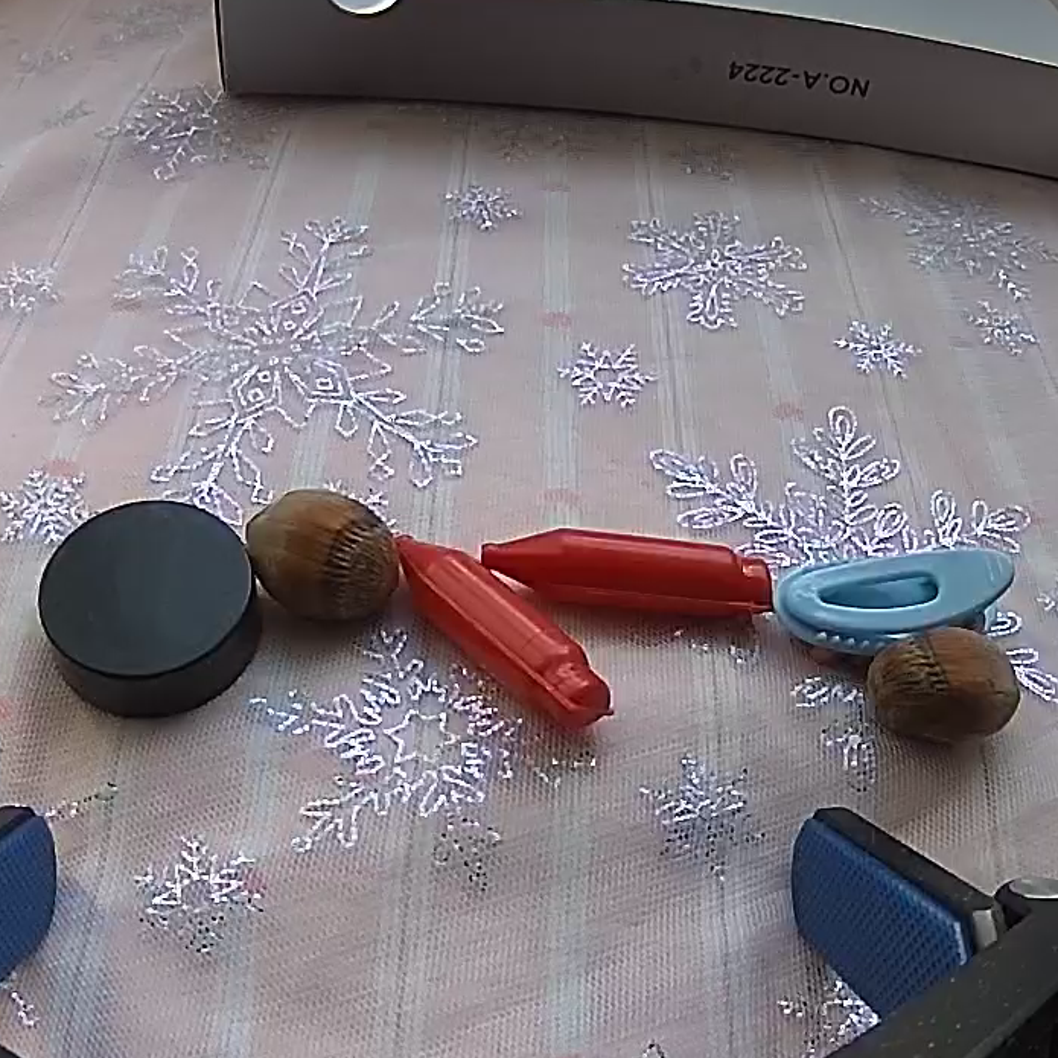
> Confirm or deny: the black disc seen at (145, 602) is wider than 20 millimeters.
Yes.
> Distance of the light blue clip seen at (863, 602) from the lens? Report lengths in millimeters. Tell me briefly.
About 170 millimeters.
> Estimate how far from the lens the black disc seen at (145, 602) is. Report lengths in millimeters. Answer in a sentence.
It's roughly 165 millimeters from the lens.
